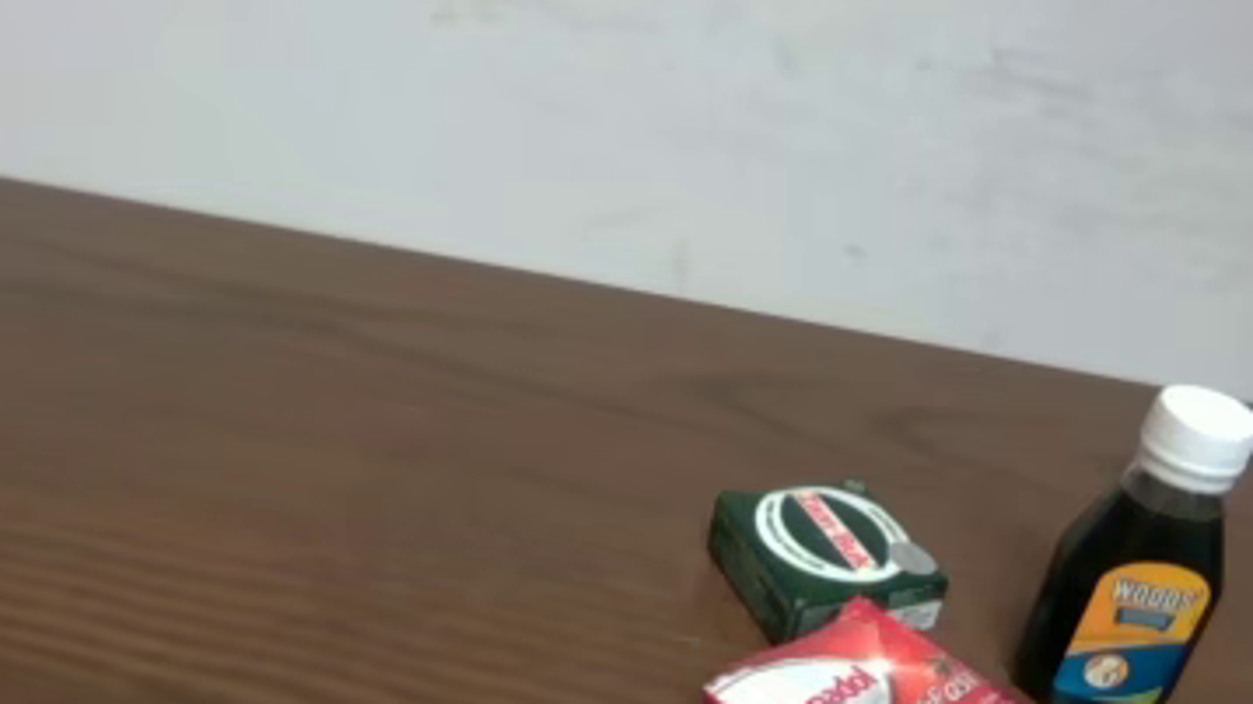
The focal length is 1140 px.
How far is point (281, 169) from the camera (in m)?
0.608
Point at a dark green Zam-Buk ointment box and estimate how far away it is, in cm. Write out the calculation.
Pixel: (817, 551)
Edge pixels: (721, 570), (926, 552)
Size in the image = sqrt((926 - 721)**2 + (570 - 552)**2) = 206 px
Real size ~ 7.2 cm
Distance = focal length * real size / size in the image = 1140 * 7.2 / 206 = 39.8 cm
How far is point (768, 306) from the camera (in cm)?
61.2
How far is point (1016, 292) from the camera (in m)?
0.590
